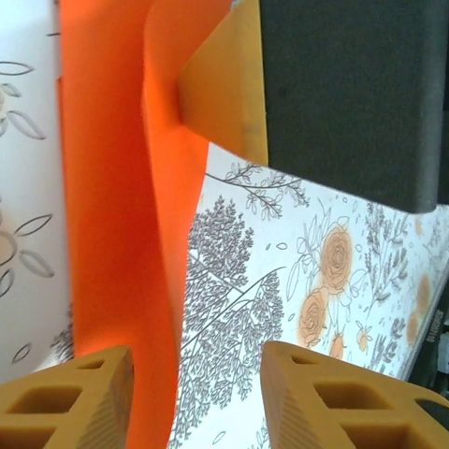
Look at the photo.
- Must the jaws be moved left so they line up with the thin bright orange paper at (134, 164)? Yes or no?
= Yes.
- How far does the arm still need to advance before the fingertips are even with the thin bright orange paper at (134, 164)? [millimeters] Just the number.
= 44
